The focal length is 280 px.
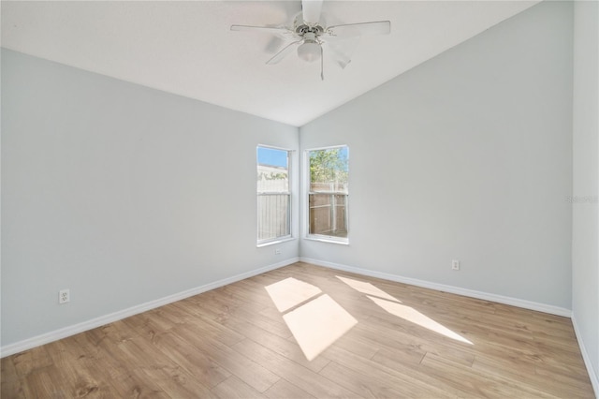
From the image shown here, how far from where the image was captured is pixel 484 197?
3217 mm

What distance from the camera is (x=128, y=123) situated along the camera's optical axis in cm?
285

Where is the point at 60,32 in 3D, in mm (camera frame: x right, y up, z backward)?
(-1795, 1254, -2084)

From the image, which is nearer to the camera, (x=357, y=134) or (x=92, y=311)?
(x=92, y=311)

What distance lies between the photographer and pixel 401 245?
12.6 feet

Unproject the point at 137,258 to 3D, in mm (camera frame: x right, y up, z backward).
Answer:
(-1717, -628, -2936)

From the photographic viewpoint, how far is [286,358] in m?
2.16

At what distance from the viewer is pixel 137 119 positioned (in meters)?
2.91

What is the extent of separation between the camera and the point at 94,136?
262cm

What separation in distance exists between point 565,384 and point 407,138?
2.82m

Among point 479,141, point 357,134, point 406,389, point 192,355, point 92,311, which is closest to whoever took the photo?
point 406,389

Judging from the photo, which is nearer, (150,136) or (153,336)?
(153,336)

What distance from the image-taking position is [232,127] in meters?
3.85

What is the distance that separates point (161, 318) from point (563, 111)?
4555 millimetres

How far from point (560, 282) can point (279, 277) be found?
3.24 meters

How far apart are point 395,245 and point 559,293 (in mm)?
1718

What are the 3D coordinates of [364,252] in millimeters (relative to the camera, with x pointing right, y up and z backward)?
(986, -802, -4211)

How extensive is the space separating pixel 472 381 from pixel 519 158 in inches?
92.7

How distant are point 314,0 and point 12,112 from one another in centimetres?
246

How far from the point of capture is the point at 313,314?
2896mm

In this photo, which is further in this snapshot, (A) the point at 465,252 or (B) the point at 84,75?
(A) the point at 465,252

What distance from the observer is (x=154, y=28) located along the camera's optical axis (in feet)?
7.24

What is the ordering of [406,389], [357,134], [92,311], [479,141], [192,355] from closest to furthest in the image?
[406,389], [192,355], [92,311], [479,141], [357,134]
